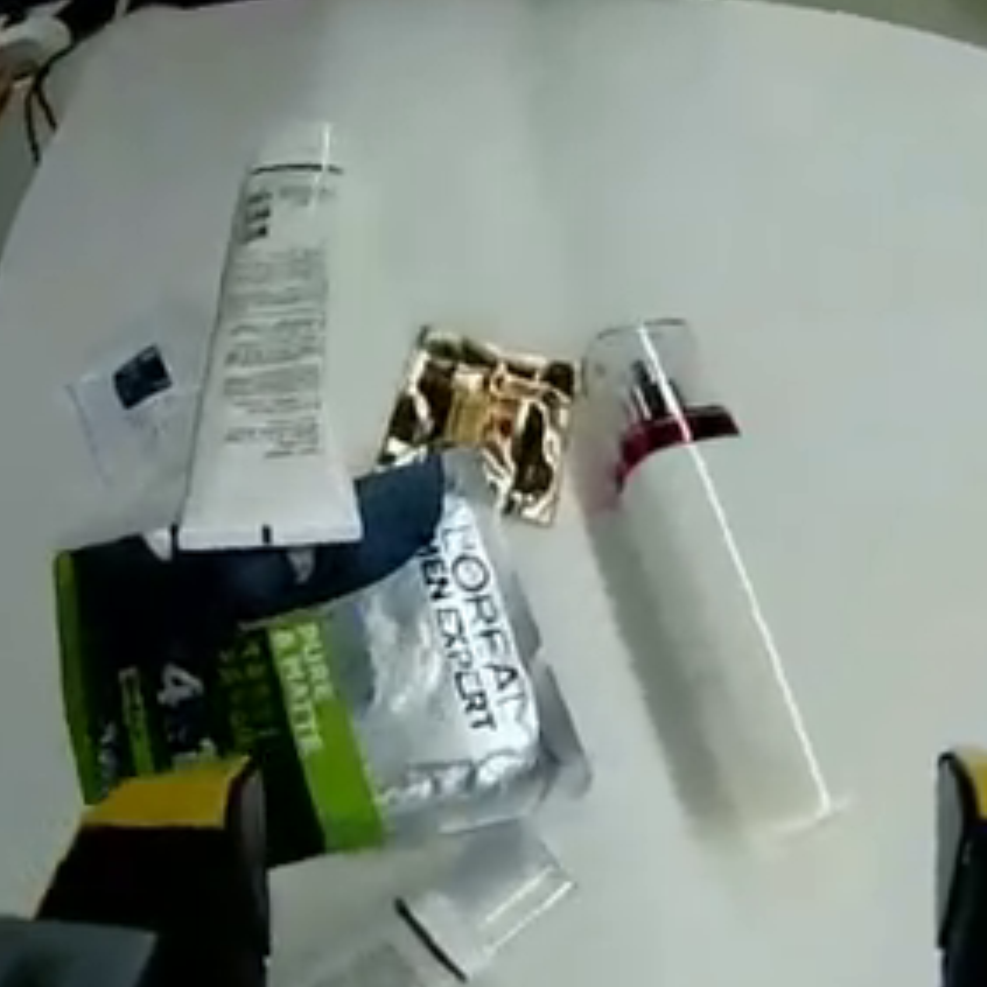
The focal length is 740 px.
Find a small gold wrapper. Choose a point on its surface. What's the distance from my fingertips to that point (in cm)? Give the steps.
Where the fingertips would meet: at (667, 740), depth ~ 12.8 cm
Small gold wrapper: at (484, 397), depth ~ 25.9 cm
Forward = object depth - fingertip depth = 25.9 - 12.8 = 13.1 cm
Right of the fingertips ~ -5.4 cm
Down from the fingertips ~ -7.0 cm
Distance = sqrt(forward**2 + right**2 + down**2) = sqrt(13.1**2 + (-5.4)**2 + (-7.0)**2) = 15.8 cm
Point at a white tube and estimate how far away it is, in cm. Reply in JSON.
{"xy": [267, 484], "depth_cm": 21.7}
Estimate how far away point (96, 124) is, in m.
0.305
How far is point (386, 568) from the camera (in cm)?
21.9
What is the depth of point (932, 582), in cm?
25.5
